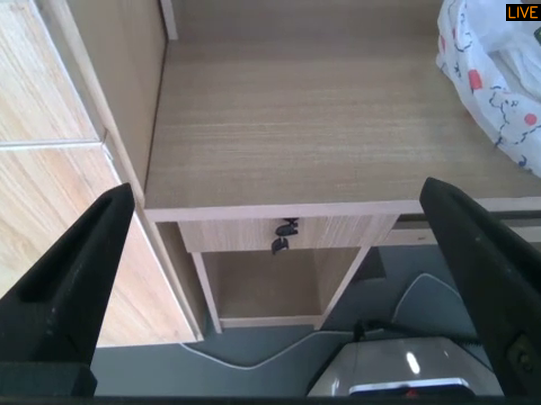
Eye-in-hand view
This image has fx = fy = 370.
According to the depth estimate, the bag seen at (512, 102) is 40.0cm from the camera.
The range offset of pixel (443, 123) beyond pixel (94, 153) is 18.9cm.
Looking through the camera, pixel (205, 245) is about 52.9cm away.
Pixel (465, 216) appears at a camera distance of 11.2cm.
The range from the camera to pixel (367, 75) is 57.1cm.
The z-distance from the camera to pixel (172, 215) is 42.8cm.
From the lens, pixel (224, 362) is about 99.1cm away.
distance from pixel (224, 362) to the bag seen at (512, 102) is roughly 87.9cm
